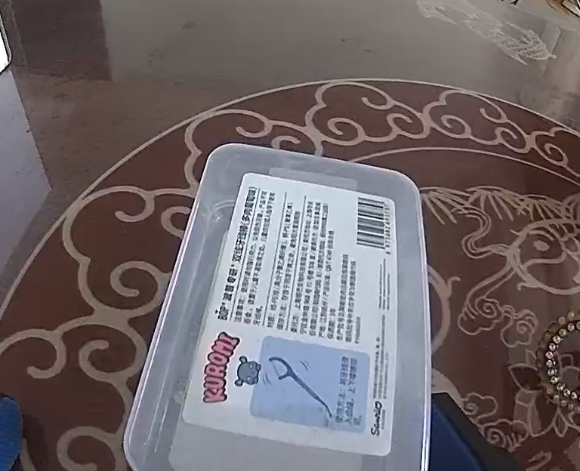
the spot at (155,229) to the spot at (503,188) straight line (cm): 13.6
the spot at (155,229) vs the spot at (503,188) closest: spot at (155,229)
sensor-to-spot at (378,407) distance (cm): 8.3
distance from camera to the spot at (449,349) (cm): 12.9
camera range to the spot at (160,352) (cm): 8.4
